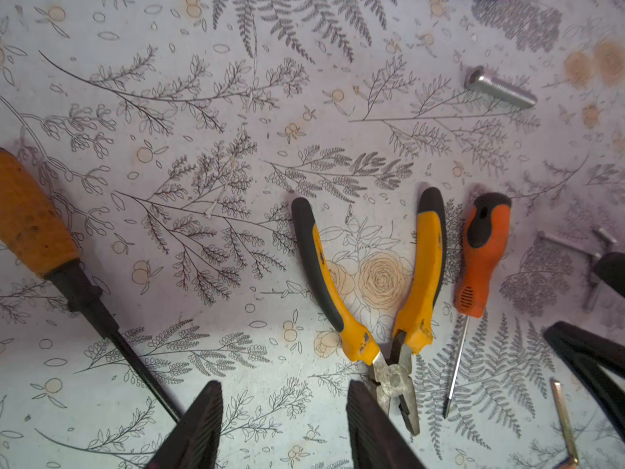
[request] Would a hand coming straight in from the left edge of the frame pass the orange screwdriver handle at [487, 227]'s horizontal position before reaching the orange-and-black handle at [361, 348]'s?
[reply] no
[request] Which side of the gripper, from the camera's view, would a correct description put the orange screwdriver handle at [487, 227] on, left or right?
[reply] right
